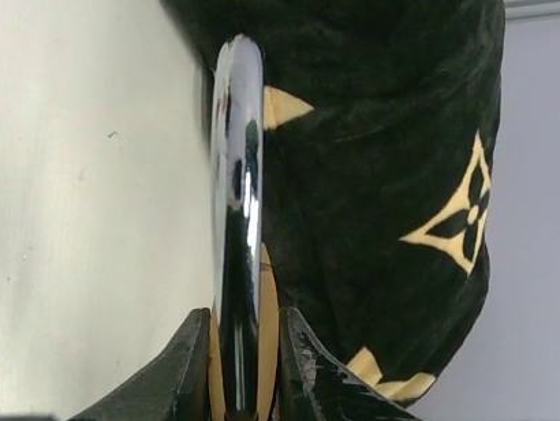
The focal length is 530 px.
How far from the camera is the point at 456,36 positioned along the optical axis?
39.3 cm

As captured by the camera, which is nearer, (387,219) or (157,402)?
(157,402)

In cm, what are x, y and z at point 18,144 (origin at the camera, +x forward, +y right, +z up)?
(24.4, -12.2, 3.1)

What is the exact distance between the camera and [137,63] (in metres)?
0.34

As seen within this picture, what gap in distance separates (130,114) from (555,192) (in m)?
0.63

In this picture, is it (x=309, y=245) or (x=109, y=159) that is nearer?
(x=109, y=159)

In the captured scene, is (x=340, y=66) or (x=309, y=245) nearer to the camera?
(x=340, y=66)

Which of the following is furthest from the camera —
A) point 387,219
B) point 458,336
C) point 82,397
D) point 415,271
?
point 458,336

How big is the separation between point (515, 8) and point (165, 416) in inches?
34.35

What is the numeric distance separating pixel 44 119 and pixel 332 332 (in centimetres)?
32.6

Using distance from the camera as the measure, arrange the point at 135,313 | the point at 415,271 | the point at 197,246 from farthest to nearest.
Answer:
the point at 415,271
the point at 197,246
the point at 135,313

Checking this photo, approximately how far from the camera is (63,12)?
0.900ft

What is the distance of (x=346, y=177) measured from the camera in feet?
1.38

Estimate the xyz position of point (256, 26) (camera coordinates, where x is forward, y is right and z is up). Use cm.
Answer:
(36.9, -1.7, 12.4)

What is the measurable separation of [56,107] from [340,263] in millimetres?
269

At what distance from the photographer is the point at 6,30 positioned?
23.9cm

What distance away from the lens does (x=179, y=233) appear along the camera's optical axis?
0.38m

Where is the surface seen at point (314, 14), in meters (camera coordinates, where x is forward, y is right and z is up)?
(0.368, 0.023, 0.131)

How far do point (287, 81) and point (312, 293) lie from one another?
0.617 ft

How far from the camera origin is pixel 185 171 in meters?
0.39

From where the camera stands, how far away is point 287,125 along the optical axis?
40.1 cm

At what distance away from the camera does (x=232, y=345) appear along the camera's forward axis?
106 millimetres

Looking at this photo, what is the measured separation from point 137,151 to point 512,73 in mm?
649
